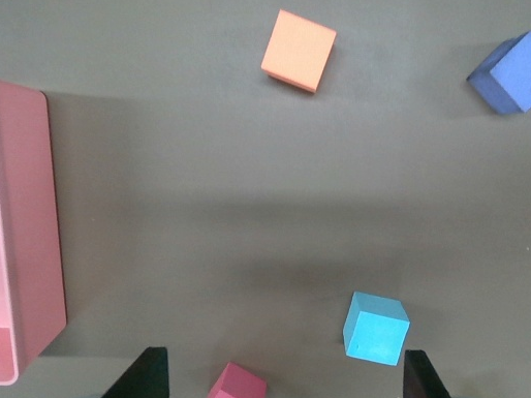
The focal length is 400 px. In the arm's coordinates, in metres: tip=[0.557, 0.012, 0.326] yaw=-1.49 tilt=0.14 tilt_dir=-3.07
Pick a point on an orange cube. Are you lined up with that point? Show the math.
Orange cube: at (297, 53)
Going straight down, the gripper lands at: (304, 197)
Offset right in the picture ~ -0.002 m
Offset up in the picture ~ 0.158 m
Picture right, in the arm's axes = (cos(yaw), sin(yaw)) = (cos(-1.49), sin(-1.49)) = (0.081, -0.997)
Picture up, in the arm's axes = (-sin(yaw), cos(yaw)) = (0.997, 0.081)
Move = offset right * picture right + offset up * picture up = -0.002 * (0.081, -0.997) + 0.158 * (0.997, 0.081) = (0.157, 0.015) m
Target = tip + move = (0.557, 0.012) + (0.157, 0.015) = (0.714, 0.027) m
Length of the move = sqrt(0.157**2 + 0.015**2) = 0.158 m
Lined up (within 0.02 m)? 0.158 >= 0.02, so no
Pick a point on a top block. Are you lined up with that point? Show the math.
Top block: at (522, 68)
Going straight down, the gripper lands at: (304, 197)
Offset right in the picture ~ 0.225 m
Offset up in the picture ~ 0.139 m
Picture right, in the arm's axes = (cos(yaw), sin(yaw)) = (cos(-1.49), sin(-1.49)) = (0.081, -0.997)
Picture up, in the arm's axes = (-sin(yaw), cos(yaw)) = (0.997, 0.081)
Move = offset right * picture right + offset up * picture up = 0.225 * (0.081, -0.997) + 0.139 * (0.997, 0.081) = (0.157, -0.213) m
Target = tip + move = (0.557, 0.012) + (0.157, -0.213) = (0.714, -0.201) m
Length of the move = sqrt(0.157**2 + (-0.213)**2) = 0.265 m
Lined up (within 0.02 m)? 0.265 >= 0.02, so no
